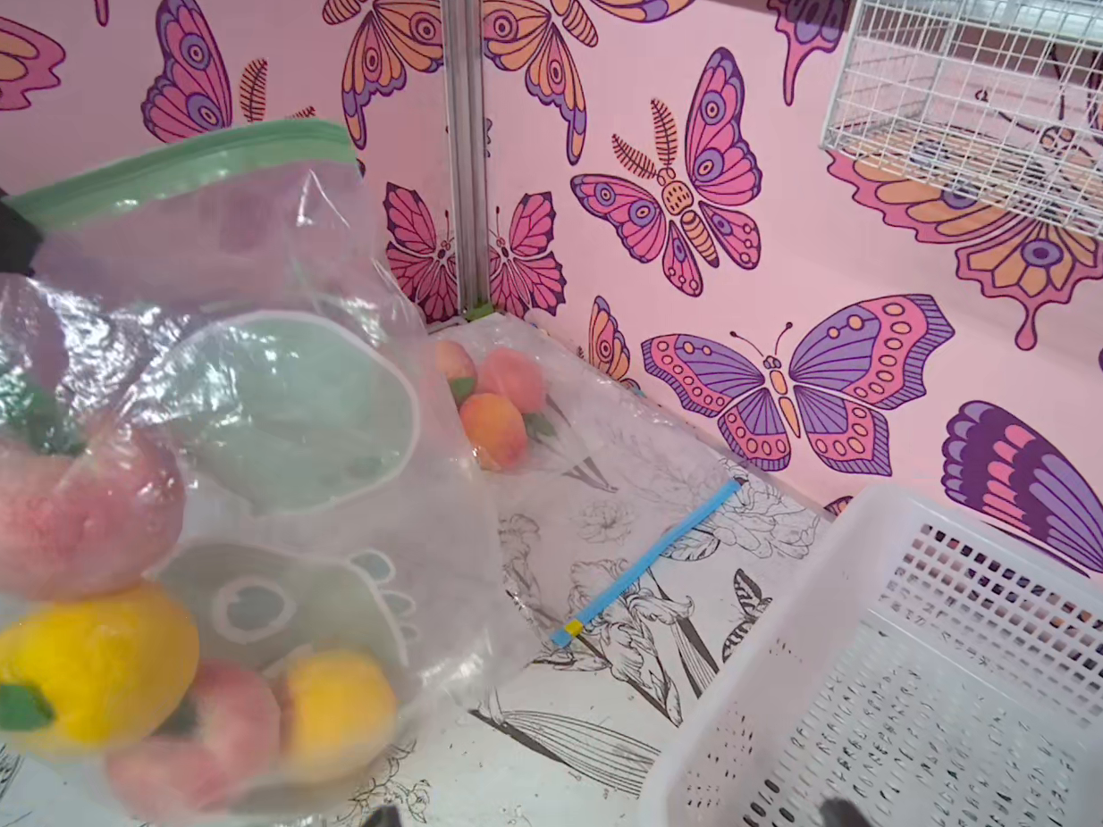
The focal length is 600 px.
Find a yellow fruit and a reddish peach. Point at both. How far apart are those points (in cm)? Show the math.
Yellow fruit: at (87, 672), depth ≈ 23.9 cm
Reddish peach: at (63, 527), depth ≈ 22.5 cm
Offset in the image plane ≈ 5.5 cm
Depth offset = 23.9 - 22.5 = 1.4 cm
Total distance = √(offset in the image plane² + depth offset²) = √(5.5² + 1.4²) = 5.7 cm
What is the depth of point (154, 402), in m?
0.231
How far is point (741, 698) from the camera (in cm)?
36.0
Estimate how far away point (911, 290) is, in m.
0.502
